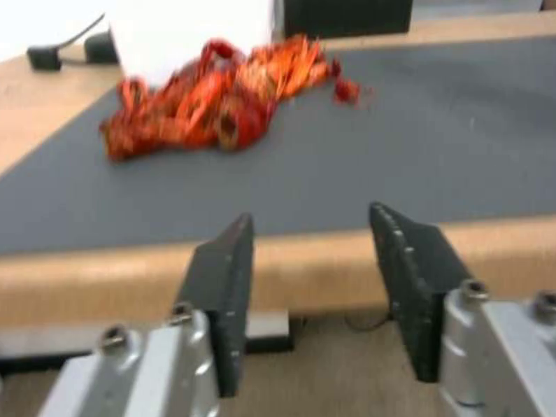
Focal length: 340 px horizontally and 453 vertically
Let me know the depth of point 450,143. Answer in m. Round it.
0.24
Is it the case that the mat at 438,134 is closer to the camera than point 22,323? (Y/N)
N
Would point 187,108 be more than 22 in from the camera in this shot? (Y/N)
N
